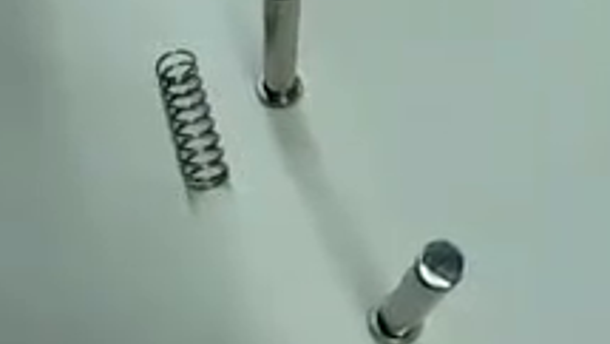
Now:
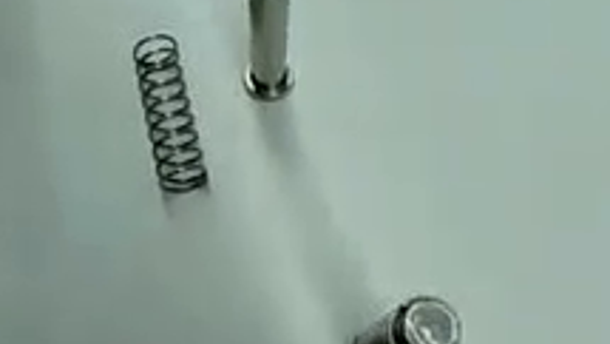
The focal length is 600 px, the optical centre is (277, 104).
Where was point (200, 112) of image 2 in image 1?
[219, 117]
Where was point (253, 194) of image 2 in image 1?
[269, 193]
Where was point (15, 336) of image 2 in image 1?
[44, 328]
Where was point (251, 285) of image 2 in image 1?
[270, 272]
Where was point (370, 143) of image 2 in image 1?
[375, 142]
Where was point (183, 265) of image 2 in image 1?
[205, 256]
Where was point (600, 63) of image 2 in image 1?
[584, 67]
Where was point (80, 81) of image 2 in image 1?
[104, 93]
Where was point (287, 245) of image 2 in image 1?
[303, 235]
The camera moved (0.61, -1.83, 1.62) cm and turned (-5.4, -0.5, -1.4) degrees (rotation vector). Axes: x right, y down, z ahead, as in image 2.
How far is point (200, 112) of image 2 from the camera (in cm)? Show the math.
In image 1: (219, 117)
Lens distortion: small
Corrected for the turn = (219, 117) rotated by (5.4, 0.5, 1.4) degrees = (225, 59)
Disparity in y = 59 - 112 = -53 px
Pixels from centre = 59 - 104 = -45 px
Depth = (focal length * move down - pixels from centre * move ahead) / disparity = (600 * (-1.83) - (-45) * 1.62) / (-53) = (-1098 - (-72.9)) / (-53) = -1025.1 / (-53) = 19.3 cm
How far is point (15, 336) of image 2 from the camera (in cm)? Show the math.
In image 1: (44, 328)
Lens distortion: too large to triangulate
Estimated depth: about 16.2 cm
